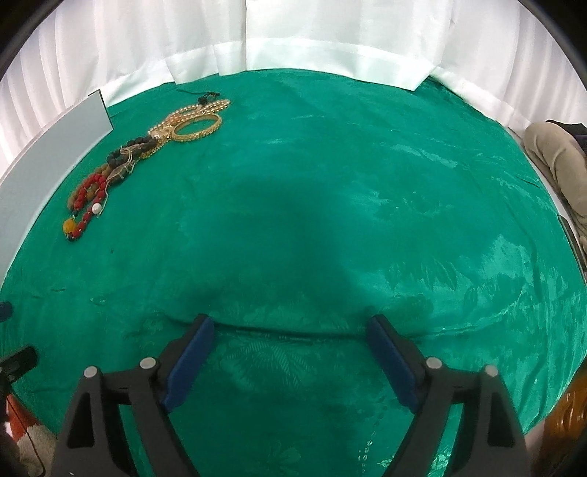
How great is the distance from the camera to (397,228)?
0.497 feet

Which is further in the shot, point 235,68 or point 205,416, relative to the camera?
point 235,68

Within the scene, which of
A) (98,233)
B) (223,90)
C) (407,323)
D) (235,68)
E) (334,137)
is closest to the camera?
(407,323)

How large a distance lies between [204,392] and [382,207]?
170 mm

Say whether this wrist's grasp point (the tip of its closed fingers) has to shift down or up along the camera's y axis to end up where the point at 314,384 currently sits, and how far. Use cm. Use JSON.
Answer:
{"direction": "down", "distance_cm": 2.7}

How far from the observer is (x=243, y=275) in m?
0.130

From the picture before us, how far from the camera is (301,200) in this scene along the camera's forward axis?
0.534ft

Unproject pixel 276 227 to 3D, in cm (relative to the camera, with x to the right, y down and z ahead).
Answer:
(-0.9, -1.8, 14.9)

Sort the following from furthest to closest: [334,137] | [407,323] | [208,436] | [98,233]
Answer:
[334,137] → [98,233] → [407,323] → [208,436]

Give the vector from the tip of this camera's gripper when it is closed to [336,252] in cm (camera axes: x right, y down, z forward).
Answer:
(2.8, -3.8, 1.0)

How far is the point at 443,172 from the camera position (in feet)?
0.643

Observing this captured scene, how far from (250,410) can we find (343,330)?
0.064 m

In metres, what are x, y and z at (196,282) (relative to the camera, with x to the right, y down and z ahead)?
(-0.057, 0.016, 0.127)

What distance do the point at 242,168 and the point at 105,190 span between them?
15.8 cm

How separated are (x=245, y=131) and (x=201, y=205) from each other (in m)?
0.118

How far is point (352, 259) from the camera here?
0.137m

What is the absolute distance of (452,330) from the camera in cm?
11.4

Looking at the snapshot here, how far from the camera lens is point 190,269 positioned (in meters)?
0.131

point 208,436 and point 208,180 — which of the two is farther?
point 208,180

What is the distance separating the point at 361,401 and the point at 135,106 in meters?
0.619

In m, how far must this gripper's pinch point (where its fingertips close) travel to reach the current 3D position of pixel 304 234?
0.053

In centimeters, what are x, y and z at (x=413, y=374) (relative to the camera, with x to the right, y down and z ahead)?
(4.3, 4.2, 6.3)

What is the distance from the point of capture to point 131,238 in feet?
0.474

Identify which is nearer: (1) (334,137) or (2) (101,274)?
(2) (101,274)

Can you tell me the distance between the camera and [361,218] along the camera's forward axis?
155 millimetres

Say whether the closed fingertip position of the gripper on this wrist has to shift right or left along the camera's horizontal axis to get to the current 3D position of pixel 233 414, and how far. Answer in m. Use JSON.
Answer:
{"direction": "left", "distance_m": 0.029}

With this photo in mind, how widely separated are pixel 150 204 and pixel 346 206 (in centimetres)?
16.1
